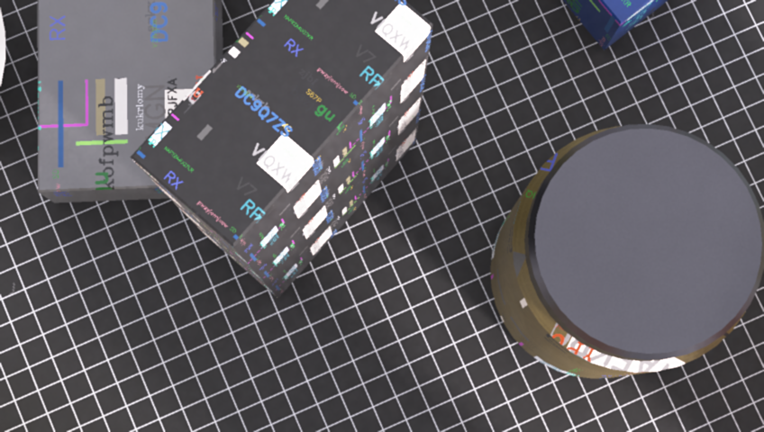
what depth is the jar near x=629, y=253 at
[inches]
17

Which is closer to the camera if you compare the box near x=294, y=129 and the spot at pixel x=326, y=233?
box near x=294, y=129

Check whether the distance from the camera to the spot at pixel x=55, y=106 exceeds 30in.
No

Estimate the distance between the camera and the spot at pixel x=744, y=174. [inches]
22

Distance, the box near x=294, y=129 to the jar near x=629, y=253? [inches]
5

